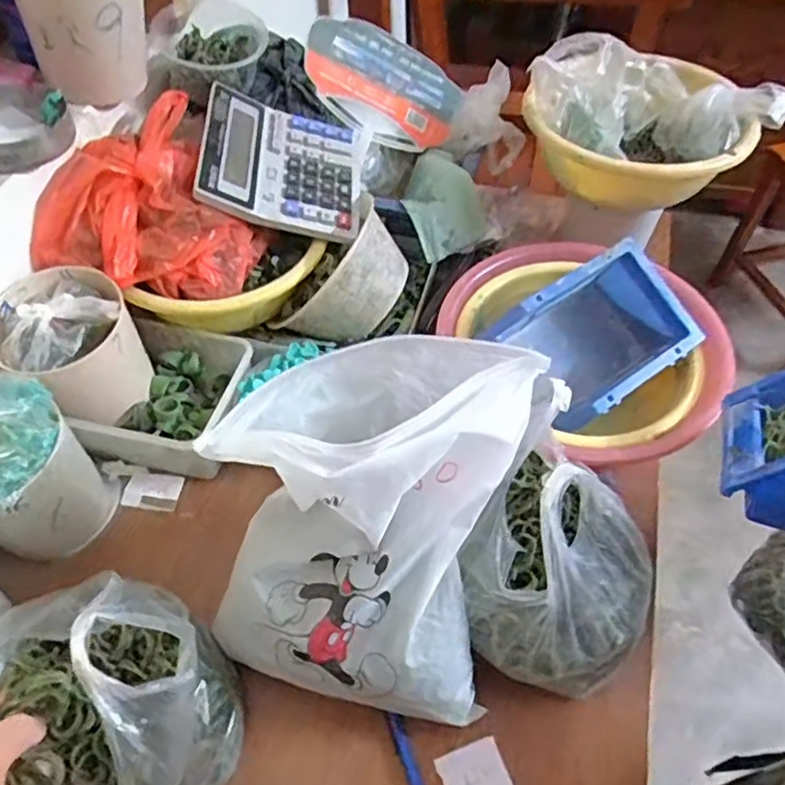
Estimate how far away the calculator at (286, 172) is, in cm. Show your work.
Endpoints: (201, 140), (359, 197)
Physical size ~ 17.1 cm
Apparent size = sqrt((359 - 201)**2 + (197 - 140)**2) = 168 px
Focal length ~ 640 px
Depth = focal length * physical size / apparent size = 640 * 17.1 / 168 = 65.1 cm
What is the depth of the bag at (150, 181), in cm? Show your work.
Endpoints: (31, 234), (268, 234)
Physical size ~ 22.9 cm
Apparent size = 268 - 31 = 237 px
Depth = focal length * physical size / apparent size = 640 * 22.9 / 237 = 61.8 cm
